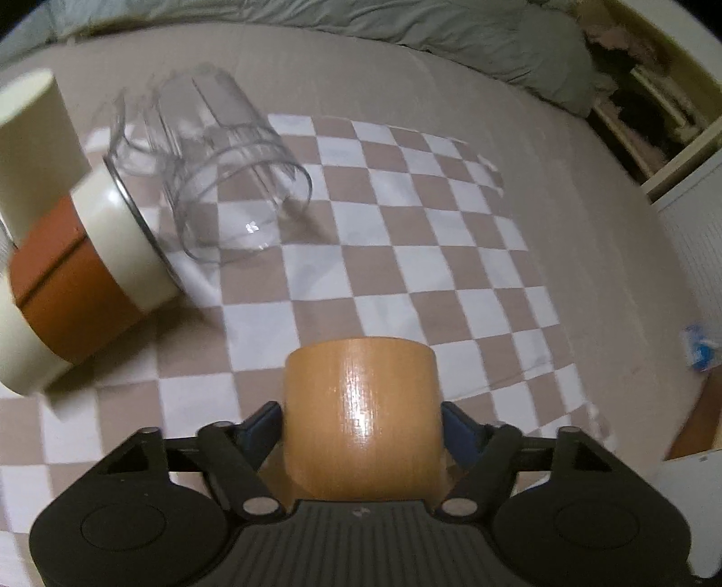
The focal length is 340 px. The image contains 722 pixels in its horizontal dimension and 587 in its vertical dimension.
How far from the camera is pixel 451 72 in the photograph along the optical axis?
607 mm

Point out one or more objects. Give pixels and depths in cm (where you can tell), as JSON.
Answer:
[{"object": "wooden cup", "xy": [361, 411], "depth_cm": 11.4}, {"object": "banded cup", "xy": [77, 280], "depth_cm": 9.1}, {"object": "clear glass", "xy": [217, 181]}, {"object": "checked cloth", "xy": [406, 271], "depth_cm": 22.2}]

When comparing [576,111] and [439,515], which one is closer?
[439,515]

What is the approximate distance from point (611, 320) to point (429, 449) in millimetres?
496

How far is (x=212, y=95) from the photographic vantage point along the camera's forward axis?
14.0 centimetres

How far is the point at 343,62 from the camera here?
1.528 feet

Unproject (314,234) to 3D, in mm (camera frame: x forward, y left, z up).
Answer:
(208, 30, 60)

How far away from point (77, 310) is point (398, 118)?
19.25 inches

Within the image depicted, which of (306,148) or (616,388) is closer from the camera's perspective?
(306,148)

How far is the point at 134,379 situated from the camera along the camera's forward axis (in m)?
0.140

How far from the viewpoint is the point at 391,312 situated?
206 millimetres

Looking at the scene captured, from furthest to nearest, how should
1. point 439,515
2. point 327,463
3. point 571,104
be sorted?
point 571,104 > point 327,463 > point 439,515

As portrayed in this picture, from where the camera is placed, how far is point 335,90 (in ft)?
1.364

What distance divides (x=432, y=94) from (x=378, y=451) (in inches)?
25.23

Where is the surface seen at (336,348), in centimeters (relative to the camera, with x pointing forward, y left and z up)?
(12.4, 0.9, -0.7)

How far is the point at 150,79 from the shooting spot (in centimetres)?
30.7

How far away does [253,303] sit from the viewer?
0.583 feet

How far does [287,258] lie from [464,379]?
0.133 meters
